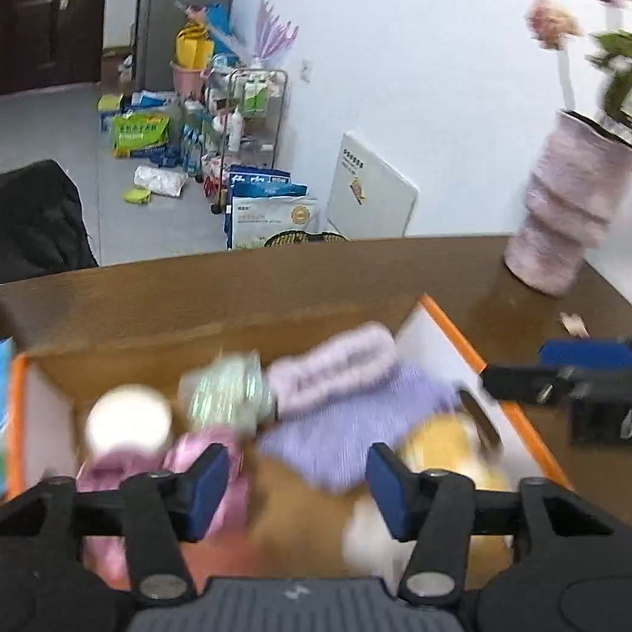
Operator: If the yellow soft toy were shoved straight toward the green-white packet at 228,392, which way would it slide in the camera's view, right or left? Format: JSON
Robot: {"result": "left"}
Operator: In which direction, rightward or leftward from the camera, would a sideways sweep of the green-white packet at 228,392 bring it into contact with the yellow soft toy? Format: JSON
Robot: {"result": "rightward"}
